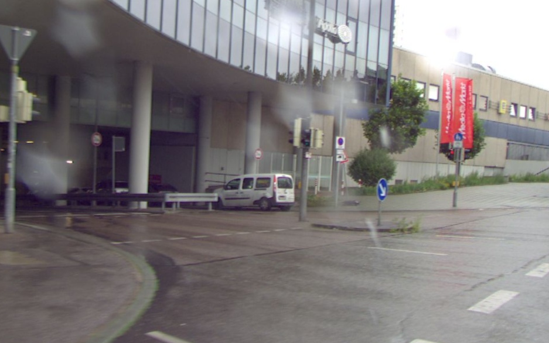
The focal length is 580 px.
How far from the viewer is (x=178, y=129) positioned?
35.2m

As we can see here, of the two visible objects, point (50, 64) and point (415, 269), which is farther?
point (50, 64)

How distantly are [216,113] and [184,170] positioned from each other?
4.03m

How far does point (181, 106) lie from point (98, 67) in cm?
974

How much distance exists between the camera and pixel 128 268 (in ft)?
25.7

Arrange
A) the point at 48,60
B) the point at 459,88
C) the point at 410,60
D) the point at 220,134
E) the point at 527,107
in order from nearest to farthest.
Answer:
the point at 48,60
the point at 220,134
the point at 459,88
the point at 410,60
the point at 527,107

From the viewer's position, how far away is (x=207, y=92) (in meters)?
34.6

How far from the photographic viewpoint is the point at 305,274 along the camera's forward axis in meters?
8.24

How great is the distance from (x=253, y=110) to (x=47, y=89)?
11.2 meters

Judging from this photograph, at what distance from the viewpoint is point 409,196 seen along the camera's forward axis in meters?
32.0

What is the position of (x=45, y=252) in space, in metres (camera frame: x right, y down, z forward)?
(-3.50, 1.19, 8.52)

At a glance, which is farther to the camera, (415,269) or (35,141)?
(35,141)

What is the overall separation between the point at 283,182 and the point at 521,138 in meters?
49.8

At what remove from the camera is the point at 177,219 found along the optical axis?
710 inches

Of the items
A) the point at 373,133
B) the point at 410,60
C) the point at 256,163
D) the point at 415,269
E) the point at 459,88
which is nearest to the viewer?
the point at 415,269

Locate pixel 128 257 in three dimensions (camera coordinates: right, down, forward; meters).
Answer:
(-2.28, 1.28, 8.80)

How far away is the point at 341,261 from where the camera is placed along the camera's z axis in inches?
376

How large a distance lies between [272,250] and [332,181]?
94.2 ft

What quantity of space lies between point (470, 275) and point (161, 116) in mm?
27736

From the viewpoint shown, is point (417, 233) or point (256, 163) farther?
point (256, 163)

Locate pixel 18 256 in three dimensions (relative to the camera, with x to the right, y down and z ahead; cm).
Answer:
(-372, 119, 805)

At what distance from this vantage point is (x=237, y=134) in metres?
38.7

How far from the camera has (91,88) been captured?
3091 cm
